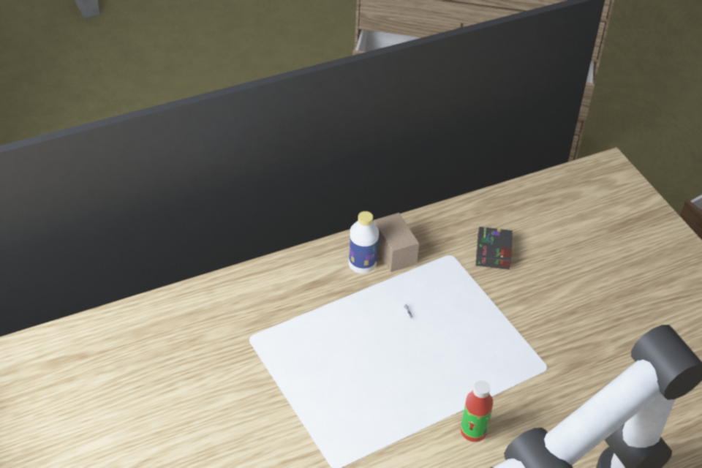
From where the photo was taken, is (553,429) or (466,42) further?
(466,42)

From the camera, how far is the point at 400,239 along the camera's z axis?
2.513 metres

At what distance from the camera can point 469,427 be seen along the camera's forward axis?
2216mm

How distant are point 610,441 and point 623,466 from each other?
5.4 centimetres

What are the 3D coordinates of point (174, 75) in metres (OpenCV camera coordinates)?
(-0.666, -0.597, 4.432)

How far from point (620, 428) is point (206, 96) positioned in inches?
41.59

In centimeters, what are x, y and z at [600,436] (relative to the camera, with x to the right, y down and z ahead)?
(41.0, 33.3, 192.7)

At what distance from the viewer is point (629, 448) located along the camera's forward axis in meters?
2.082

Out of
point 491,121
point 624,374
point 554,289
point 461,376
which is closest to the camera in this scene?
point 624,374

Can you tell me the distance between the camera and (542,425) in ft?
7.465

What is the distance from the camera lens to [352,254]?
2510 mm

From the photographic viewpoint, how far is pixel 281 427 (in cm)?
224.9

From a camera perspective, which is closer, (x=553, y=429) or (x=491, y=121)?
(x=553, y=429)

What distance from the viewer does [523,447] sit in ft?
6.360

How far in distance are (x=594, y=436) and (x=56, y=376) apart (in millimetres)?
1054

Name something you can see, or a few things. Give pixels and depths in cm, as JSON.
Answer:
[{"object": "bottle", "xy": [477, 412], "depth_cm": 217.5}]

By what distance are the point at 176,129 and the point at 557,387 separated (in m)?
0.939

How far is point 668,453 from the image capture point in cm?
209.1
